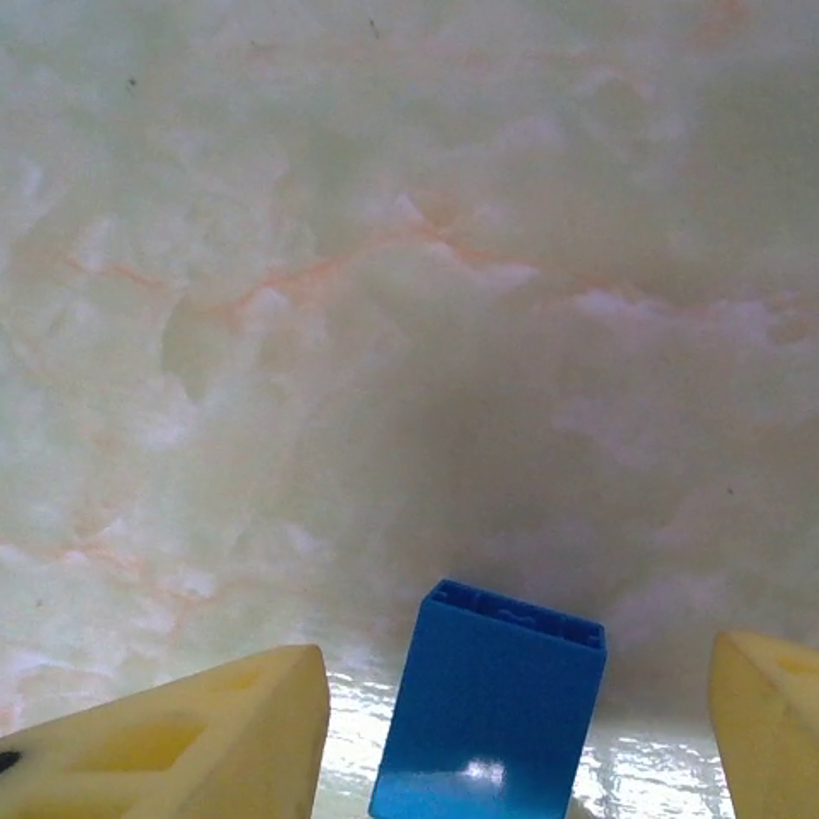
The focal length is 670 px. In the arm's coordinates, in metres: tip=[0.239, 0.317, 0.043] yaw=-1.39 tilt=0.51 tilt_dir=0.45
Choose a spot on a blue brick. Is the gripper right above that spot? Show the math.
Blue brick: pixel (492, 726)
Where the gripper would land: (531, 638)
Gap right in the image: about -0.008 m
Gap up in the image: about -0.014 m
Image right, in the arm's axes = (cos(yaw), sin(yaw)) = (cos(-1.39), sin(-1.39)) = (0.180, -0.984)
Image up, in the arm's axes = (-sin(yaw), cos(yaw)) = (0.984, 0.180)
Move = gap right * image right + gap up * image up = -0.008 * (0.180, -0.984) + (-0.014) * (0.984, 0.180) = (-0.015, 0.005) m
Goal = tip + move = (0.239, 0.317) + (-0.015, 0.005) = (0.224, 0.322) m
Distance to move = sqrt((-0.015)^2 + 0.005^2) = 0.016 m
Lined up (within 0.02 m)? 0.016 < 0.02, so yes
